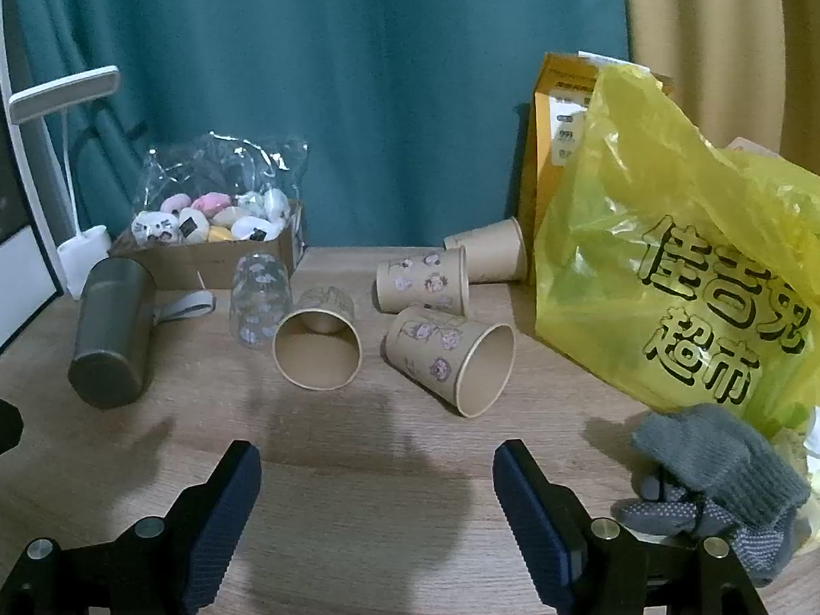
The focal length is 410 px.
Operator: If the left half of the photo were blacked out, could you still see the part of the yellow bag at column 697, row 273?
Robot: Yes.
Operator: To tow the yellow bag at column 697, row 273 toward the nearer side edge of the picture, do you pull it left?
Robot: No.
